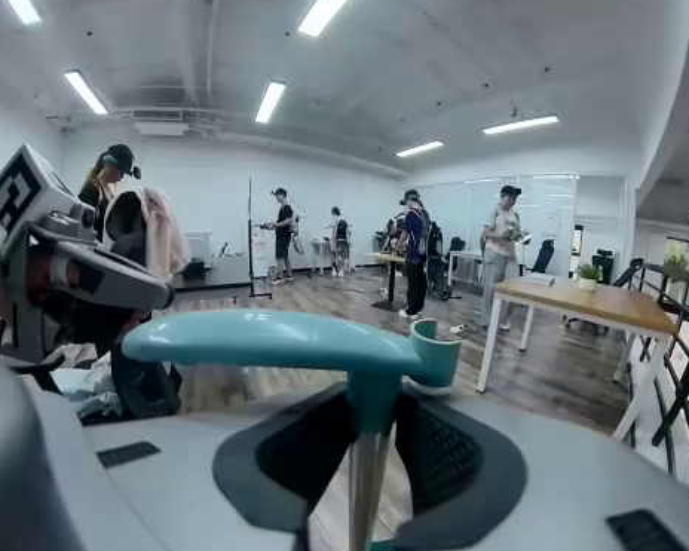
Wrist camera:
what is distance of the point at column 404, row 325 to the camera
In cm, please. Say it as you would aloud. two hundred forty-five centimetres
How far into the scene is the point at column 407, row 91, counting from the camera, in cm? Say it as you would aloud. three hundred forty-two centimetres
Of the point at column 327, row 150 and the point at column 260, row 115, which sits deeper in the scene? the point at column 327, row 150
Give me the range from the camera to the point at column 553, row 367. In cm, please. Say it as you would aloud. one hundred thirty-seven centimetres
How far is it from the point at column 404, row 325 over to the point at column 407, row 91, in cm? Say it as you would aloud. four hundred twenty-one centimetres
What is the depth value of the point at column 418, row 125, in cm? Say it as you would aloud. four hundred sixty-three centimetres
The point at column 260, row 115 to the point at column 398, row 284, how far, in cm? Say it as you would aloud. three hundred ninety-one centimetres
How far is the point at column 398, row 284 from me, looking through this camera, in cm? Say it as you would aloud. four hundred thirty-eight centimetres
